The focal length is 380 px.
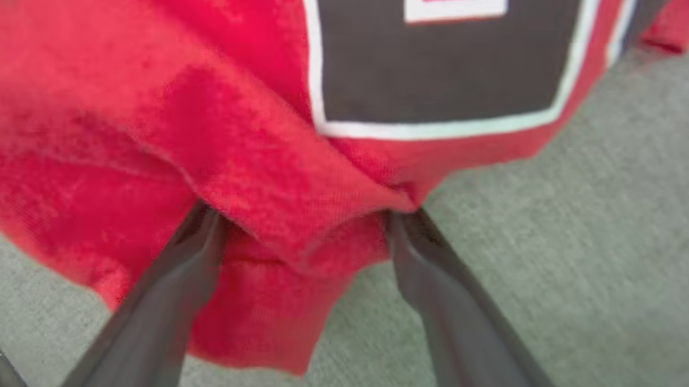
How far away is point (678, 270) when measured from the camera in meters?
0.105

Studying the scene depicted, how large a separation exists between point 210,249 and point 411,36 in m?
0.059

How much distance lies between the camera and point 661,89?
9.8 cm

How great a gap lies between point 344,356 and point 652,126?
3.92 inches

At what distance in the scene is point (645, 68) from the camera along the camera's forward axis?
0.098 meters

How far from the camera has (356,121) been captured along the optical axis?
0.230 feet

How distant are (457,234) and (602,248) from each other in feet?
0.120

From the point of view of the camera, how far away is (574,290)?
105 millimetres

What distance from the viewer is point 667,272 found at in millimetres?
105

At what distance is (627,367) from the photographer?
109 mm

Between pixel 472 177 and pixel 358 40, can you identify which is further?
pixel 472 177

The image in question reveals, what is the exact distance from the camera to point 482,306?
0.242 feet

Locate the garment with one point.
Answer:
(114, 50)

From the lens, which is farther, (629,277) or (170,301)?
(629,277)

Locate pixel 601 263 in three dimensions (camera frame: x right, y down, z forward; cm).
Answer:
(6.5, 1.8, 10.4)

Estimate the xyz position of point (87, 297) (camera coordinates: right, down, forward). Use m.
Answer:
(-0.083, 0.034, 0.115)

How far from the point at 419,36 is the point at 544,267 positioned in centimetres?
7.2
